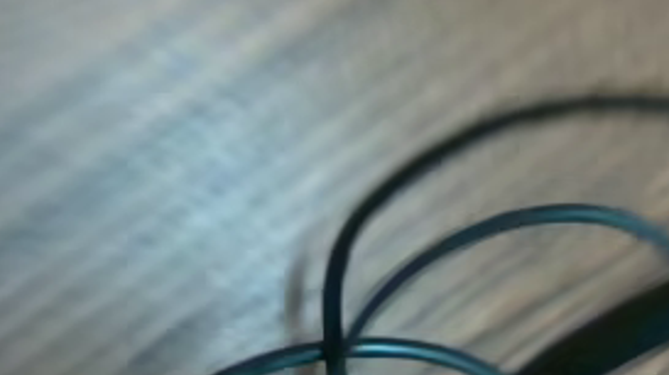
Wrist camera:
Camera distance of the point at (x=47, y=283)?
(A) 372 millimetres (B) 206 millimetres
B
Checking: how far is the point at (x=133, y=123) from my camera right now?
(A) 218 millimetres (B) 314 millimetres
A
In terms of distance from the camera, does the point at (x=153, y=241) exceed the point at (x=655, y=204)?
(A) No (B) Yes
A
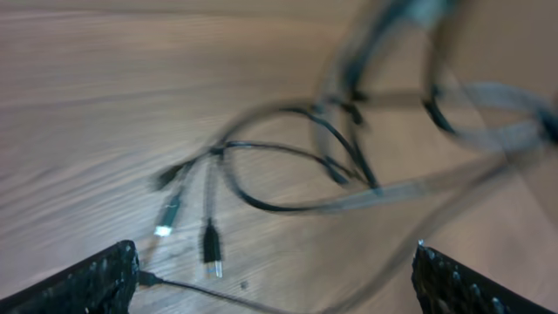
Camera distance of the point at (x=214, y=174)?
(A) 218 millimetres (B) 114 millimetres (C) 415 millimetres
C
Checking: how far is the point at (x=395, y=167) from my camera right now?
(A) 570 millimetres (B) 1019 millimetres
A
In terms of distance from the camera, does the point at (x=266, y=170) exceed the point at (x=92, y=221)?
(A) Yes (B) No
A
